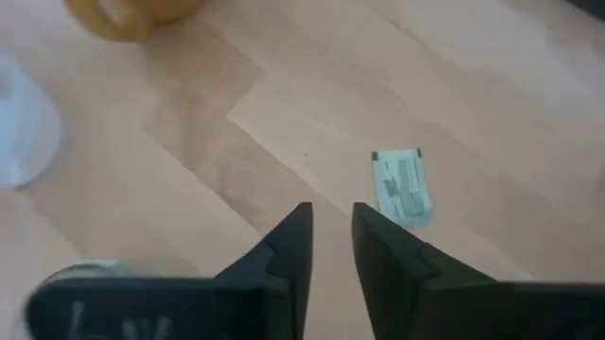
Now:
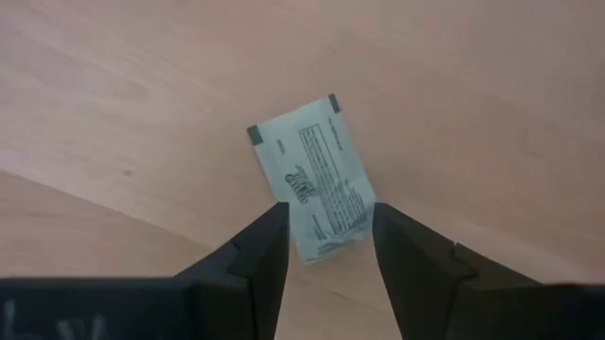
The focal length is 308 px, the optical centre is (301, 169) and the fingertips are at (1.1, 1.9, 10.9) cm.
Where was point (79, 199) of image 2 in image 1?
[279, 162]
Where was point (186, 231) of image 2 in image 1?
[326, 195]
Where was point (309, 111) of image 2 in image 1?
[405, 153]
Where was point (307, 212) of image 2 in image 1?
[391, 202]
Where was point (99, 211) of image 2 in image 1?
[286, 170]
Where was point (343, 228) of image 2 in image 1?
[410, 215]
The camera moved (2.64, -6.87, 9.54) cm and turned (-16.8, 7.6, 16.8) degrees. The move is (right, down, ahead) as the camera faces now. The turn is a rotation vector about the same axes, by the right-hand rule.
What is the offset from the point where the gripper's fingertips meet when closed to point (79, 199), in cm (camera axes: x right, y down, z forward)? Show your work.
Match in image 1: (279, 162)
Lens distortion: small
Without the rotation = (279, 162) rotated by (16.8, -7.6, -16.8) degrees = (221, 82)
Parallax in x = 221 − 79 = 142 px
Pixels from centre = 221 − 301 = -80 px
Depth = (focal length × move right − pixels from centre × move ahead) ÷ parallax = (308 × 2.64 − (-80) × 9.54) ÷ 142 = (813.12 − (-763.2)) ÷ 142 = 1576.32 ÷ 142 = 11.1 cm
Right of the camera = (x − centre x) × depth ÷ focal length = (79 − 301) × 11.1 ÷ 308 = -8.0 cm
Down from the camera = (y − centre y) × depth ÷ focal length = (199 − 169) × 11.1 ÷ 308 = 1.1 cm
From the fingertips = (right, down, depth) − fingertips = (-8.0, 1.1, 11.1) − (1.1, 1.9, 10.9) = (-9.1, -0.8, 0.2) cm
If I closed now, would that point be between the fingertips? no
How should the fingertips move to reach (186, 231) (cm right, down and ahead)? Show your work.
Match in image 1: (326, 195)
Lens distortion: small
Without the rotation = (326, 195) rotated by (16.8, -7.6, -16.8) degrees = (279, 102)
Parallax in y = 102 − 231 = -129 px
Pixels from centre = 102 − 169 = -67 px
Depth = (focal length × move down − pixels from centre × move ahead) ÷ parallax = (308 × (-6.87) − (-67) × 9.54) ÷ (-129) = (-2115.96 − (-639.18)) ÷ (-129) = -1476.78 ÷ (-129) = 11.4 cm
Right of the camera = (x − centre x) × depth ÷ focal length = (186 − 301) × 11.4 ÷ 308 = -4.3 cm
Down from the camera = (y − centre y) × depth ÷ focal length = (231 − 169) × 11.4 ÷ 308 = 2.3 cm
From the fingertips = (right, down, depth) − fingertips = (-4.3, 2.3, 11.4) − (1.1, 1.9, 10.9) = (-5.4, 0.4, 0.5) cm
If I closed now, would that point be between the fingertips? no
